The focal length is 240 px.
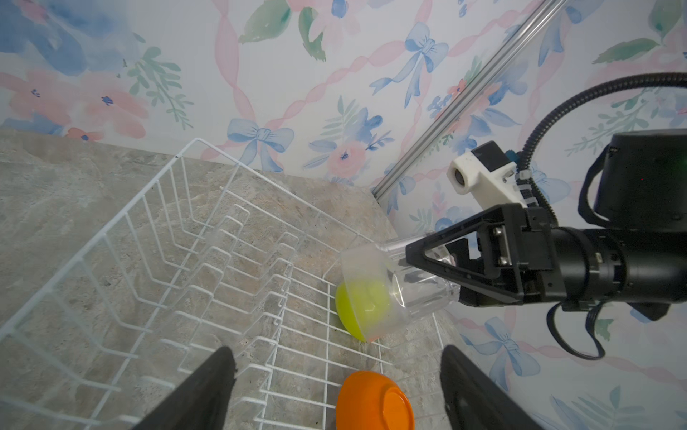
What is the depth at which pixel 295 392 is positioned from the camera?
0.32 m

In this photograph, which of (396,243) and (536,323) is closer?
(396,243)

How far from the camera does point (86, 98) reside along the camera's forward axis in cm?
33.5

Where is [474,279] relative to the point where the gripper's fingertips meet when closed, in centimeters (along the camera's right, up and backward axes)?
(10.3, 1.0, -8.6)

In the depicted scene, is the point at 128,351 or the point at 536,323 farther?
the point at 536,323

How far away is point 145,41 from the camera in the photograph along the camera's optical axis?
32.2 centimetres

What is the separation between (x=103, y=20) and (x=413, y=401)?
2.269 feet

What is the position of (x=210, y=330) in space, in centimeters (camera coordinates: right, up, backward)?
(-16.3, -13.1, -30.7)

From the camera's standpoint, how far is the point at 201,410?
71 mm

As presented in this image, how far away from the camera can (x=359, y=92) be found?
1.794 ft

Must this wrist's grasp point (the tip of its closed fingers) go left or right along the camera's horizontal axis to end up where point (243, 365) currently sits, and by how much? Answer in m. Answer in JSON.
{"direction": "left", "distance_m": 0.120}

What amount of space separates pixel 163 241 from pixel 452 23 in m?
0.67

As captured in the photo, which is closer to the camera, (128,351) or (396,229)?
(128,351)

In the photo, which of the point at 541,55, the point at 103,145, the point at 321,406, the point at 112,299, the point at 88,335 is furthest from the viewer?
the point at 541,55

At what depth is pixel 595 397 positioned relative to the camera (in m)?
0.53

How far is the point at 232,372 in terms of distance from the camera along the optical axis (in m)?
0.09

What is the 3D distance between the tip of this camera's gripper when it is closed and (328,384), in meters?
0.32

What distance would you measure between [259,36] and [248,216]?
0.908 feet

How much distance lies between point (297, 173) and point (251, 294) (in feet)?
1.21

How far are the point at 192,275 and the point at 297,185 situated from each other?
1.114 ft

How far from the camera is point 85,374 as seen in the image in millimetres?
224

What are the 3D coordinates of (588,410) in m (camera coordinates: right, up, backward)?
(0.561, -0.395, -0.536)

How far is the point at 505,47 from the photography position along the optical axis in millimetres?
628

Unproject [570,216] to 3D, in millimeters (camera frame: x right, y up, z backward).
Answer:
(547, 10, -564)

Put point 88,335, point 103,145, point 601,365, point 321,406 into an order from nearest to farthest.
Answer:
point 88,335 < point 321,406 < point 103,145 < point 601,365

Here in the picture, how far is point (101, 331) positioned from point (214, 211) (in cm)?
19.8

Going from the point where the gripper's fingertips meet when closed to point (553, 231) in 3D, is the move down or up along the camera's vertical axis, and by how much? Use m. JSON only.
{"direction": "up", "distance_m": 0.043}
